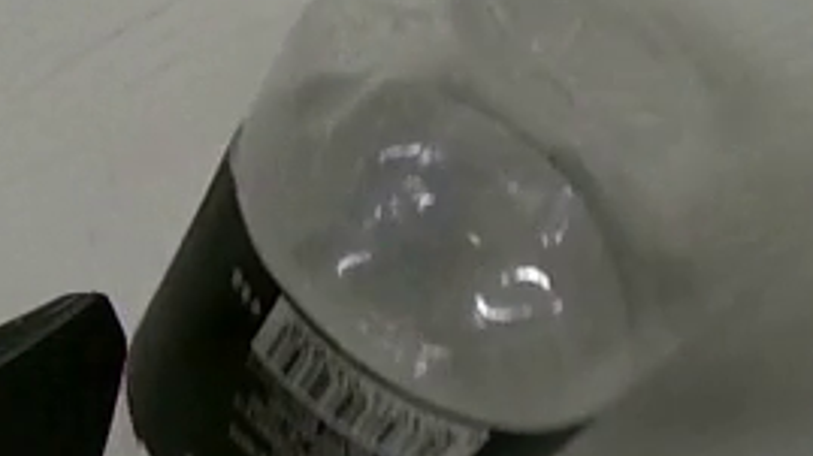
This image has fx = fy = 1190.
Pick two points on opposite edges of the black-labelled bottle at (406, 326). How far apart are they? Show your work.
Real span ~ 5.7 cm
Edge pixels: (197, 212), (584, 424)
Apparent span = sqrt((584 - 197)**2 + (424 - 212)**2) = 441 px
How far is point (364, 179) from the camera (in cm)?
13.2
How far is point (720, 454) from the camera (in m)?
0.200
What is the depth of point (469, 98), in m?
0.131
